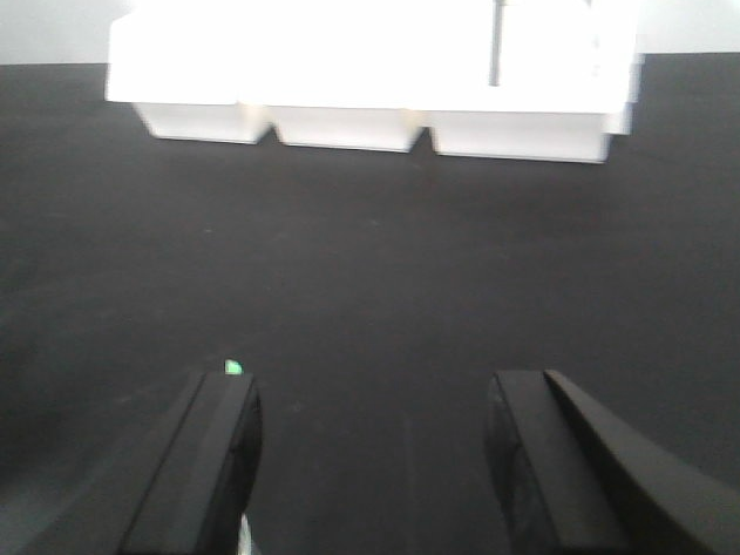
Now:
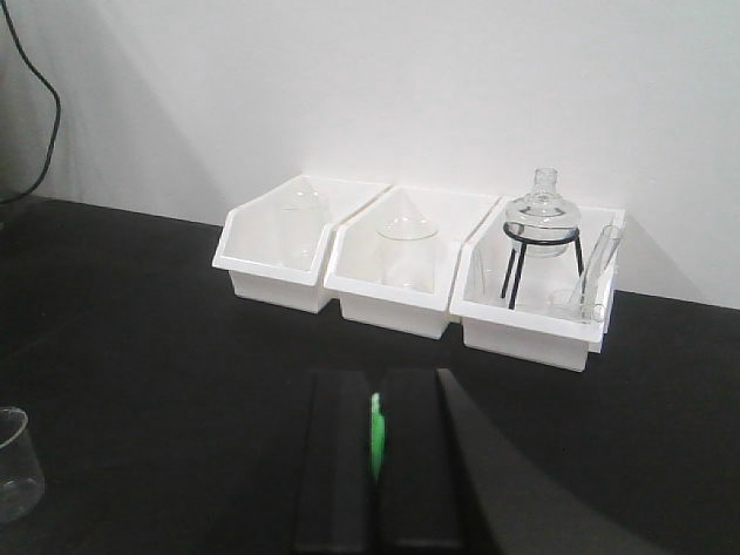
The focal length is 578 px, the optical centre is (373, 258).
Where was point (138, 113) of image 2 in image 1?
out of view
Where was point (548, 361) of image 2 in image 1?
[552, 156]
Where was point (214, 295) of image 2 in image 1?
[135, 142]
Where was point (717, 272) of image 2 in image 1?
out of view
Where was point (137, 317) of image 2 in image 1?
[37, 179]
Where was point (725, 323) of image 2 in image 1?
out of view
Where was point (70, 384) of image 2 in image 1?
out of view
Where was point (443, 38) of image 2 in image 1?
out of view
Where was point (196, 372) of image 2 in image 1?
[97, 234]
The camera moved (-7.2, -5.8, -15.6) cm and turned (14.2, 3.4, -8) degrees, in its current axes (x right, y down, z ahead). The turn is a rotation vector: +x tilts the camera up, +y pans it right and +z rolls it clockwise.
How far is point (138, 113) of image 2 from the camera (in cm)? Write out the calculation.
Match in image 1: out of view, so can't triangulate
Depth: about 99.0 cm
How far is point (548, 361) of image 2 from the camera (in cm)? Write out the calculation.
Match in image 1: (552, 156)
Lens distortion: small
Without the rotation = (552, 156) rotated by (-14.2, -3.4, 8) degrees = (516, 323)
Disparity in y = 323 - 361 = -38 px
Pixels from centre = 323 - 258 = 65 px
Depth = (focal length * move down - pixels from centre * move ahead) / disparity = (578 * (-5.8) - 65 * (-15.6)) / (-38) = (-3352.4 - (-1014)) / (-38) = -2338.4 / (-38) = 61.5 cm
